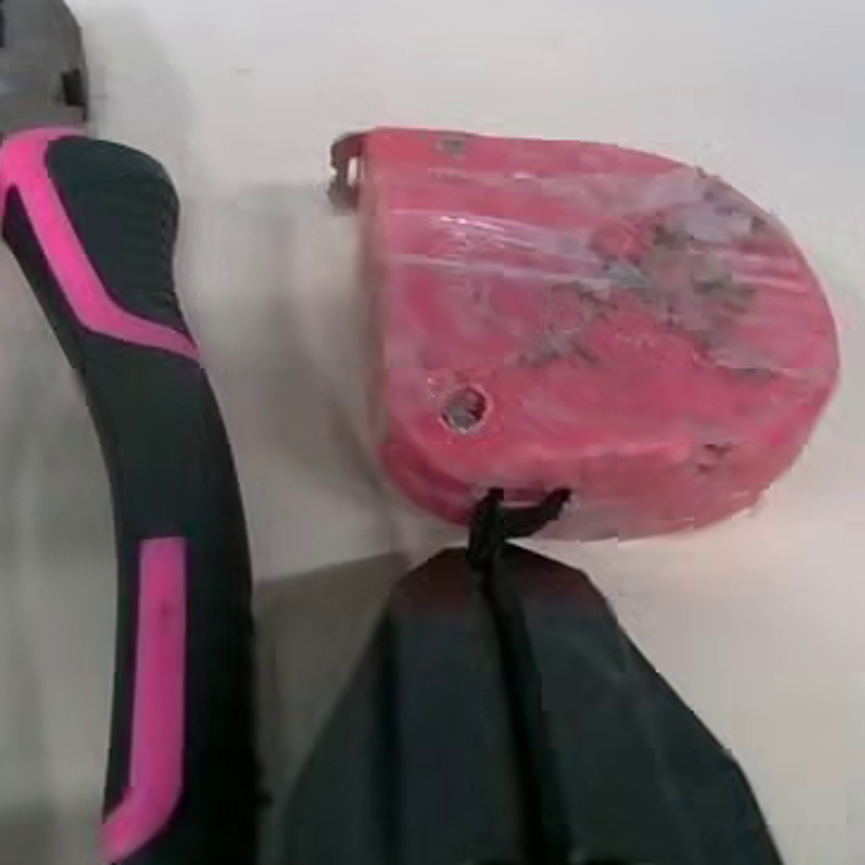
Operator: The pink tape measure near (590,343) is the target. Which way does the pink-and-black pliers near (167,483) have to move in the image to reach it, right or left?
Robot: Right.
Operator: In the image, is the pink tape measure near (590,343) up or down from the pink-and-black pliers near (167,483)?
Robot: Up.
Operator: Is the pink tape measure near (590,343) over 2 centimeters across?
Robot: Yes.
